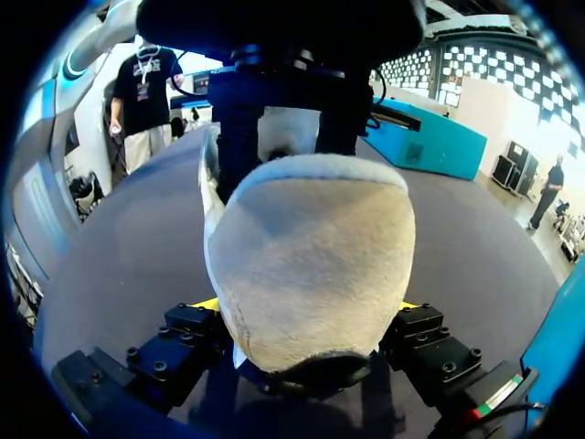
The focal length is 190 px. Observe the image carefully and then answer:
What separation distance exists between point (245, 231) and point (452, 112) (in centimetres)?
750.3

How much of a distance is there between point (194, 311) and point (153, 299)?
0.106m

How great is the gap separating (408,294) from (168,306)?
20.5 cm

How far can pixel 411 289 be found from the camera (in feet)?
0.484

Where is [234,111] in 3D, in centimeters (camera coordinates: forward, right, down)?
(7.7, -3.4, -5.5)

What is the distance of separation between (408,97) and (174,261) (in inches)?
286.17

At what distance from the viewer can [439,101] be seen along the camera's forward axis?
172.61 inches

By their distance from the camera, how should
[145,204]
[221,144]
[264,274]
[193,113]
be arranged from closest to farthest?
[264,274] → [221,144] → [145,204] → [193,113]

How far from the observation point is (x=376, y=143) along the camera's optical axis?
1.454 ft

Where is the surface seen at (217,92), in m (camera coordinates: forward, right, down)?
(0.068, -0.042, -0.062)

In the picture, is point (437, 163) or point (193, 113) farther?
point (193, 113)

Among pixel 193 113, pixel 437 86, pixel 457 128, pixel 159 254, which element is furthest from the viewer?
pixel 437 86

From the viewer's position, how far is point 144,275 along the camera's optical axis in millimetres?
136

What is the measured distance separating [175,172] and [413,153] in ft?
1.622

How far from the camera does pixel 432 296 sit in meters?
0.139

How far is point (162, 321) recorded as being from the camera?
0.107 meters

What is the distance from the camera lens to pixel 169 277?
5.55 inches

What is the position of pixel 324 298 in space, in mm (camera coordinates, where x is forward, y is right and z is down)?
(52, 5, 21)

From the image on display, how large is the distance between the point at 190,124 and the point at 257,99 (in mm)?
4186

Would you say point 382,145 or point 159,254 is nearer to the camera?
point 159,254

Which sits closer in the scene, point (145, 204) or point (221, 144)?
point (221, 144)

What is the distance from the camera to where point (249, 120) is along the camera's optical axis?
0.268ft

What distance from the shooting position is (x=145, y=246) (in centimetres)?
16.5
